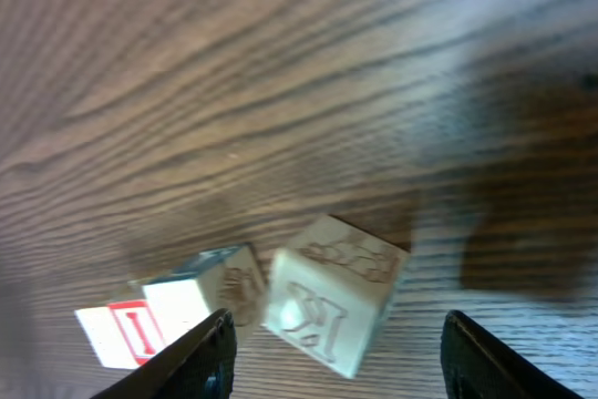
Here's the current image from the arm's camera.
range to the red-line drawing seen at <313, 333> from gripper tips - 0.7 centimeters
